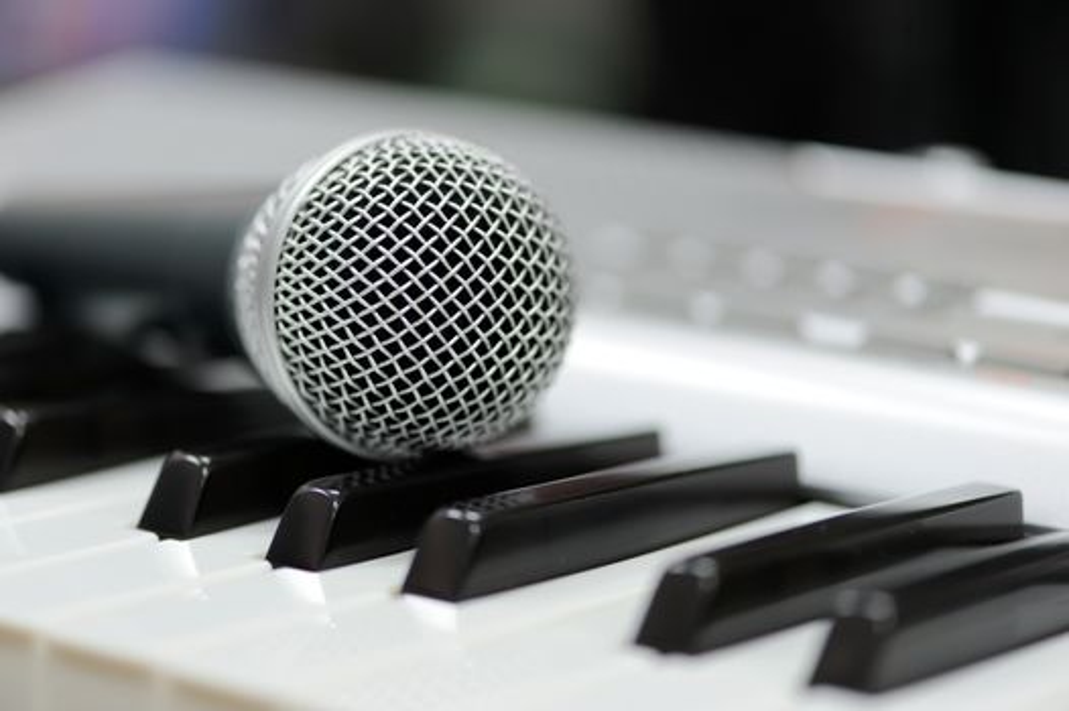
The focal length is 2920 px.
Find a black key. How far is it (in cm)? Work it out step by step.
Pixel: (588, 521)
Endpoints: (409, 569), (795, 476)
Apparent span = √((795 - 409)² + (569 - 476)²) = 397 px
True span ≈ 5.8 cm
Distance from the camera = focal length · true span / apparent span = 2920 · 5.8 / 397 = 42.7 cm
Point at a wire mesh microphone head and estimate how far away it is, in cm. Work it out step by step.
Pixel: (405, 295)
Endpoints: (234, 271), (572, 315)
Apparent span = √((572 - 234)² + (315 - 271)²) = 341 px
True span ≈ 5.1 cm
Distance from the camera = focal length · true span / apparent span = 2920 · 5.1 / 341 = 43.7 cm
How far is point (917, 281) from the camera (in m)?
0.519
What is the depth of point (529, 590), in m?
0.416
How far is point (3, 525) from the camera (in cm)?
45.2
